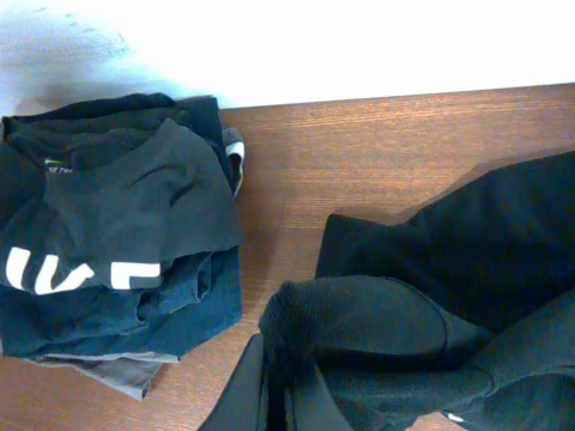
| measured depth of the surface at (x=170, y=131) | 14.4 inches |
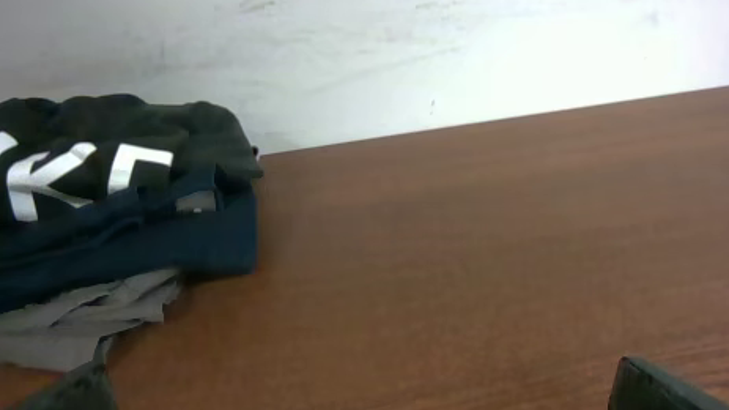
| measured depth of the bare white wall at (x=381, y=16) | 22.1 inches |
